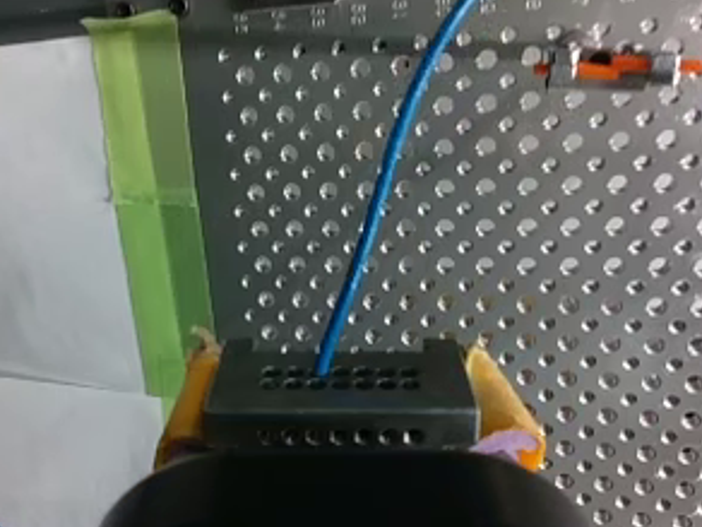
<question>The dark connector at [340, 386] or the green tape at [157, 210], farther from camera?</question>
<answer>green tape</answer>
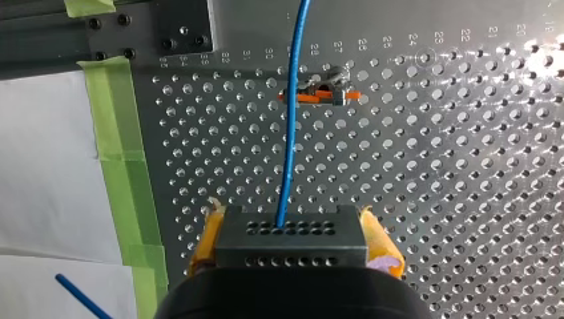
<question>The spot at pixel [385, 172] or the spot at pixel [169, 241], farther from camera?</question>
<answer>spot at pixel [169, 241]</answer>
